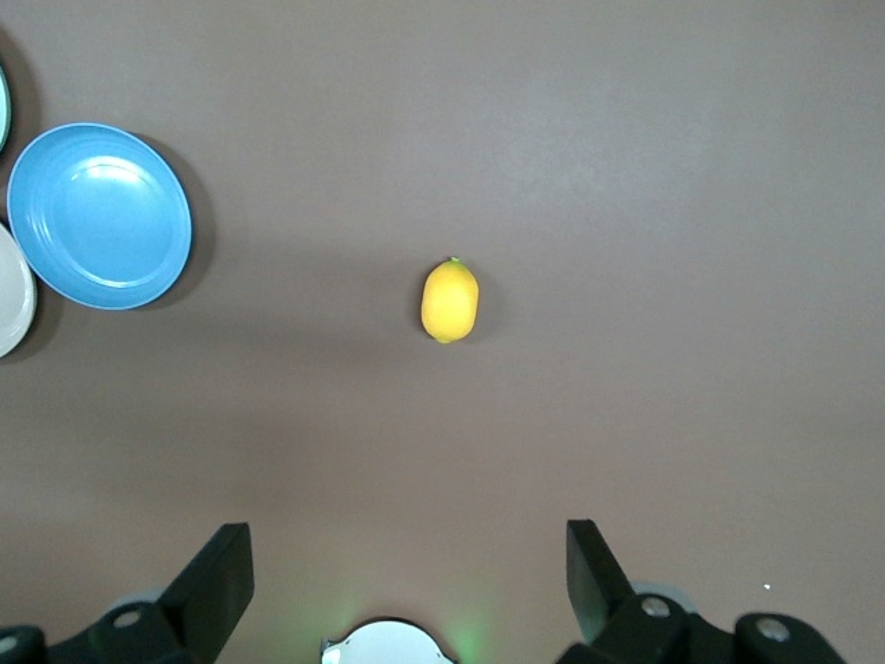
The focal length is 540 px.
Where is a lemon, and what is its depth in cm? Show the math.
Position in the image: (450, 299)
Endpoints: (450, 259), (450, 342)
Size in the image = 342 - 259 = 83 px
Physical size ≈ 8.9 cm
Depth = focal length * physical size / size in the image = 540 * 8.9 / 83 = 57.9 cm
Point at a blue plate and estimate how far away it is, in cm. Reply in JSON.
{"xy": [97, 213], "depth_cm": 59.4}
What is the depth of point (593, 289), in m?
0.608
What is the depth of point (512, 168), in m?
0.578
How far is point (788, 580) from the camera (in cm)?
69.4
